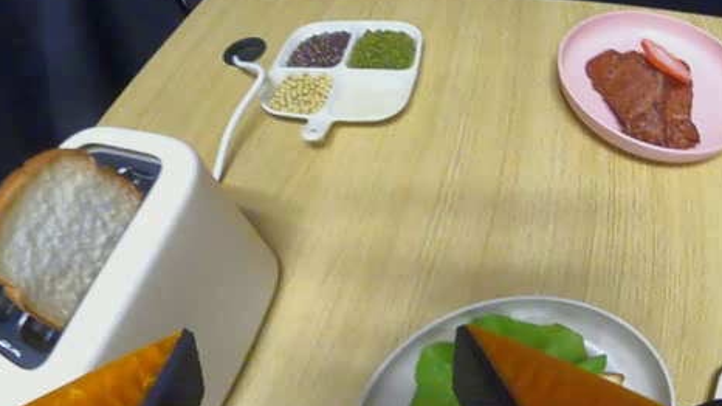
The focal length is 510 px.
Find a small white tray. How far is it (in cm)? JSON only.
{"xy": [367, 92], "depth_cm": 51.0}
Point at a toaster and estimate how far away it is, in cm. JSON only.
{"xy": [189, 270], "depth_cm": 26.7}
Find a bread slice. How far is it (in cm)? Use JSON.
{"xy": [58, 211], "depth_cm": 22.9}
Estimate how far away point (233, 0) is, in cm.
76.3
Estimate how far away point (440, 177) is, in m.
0.43
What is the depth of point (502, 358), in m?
0.12
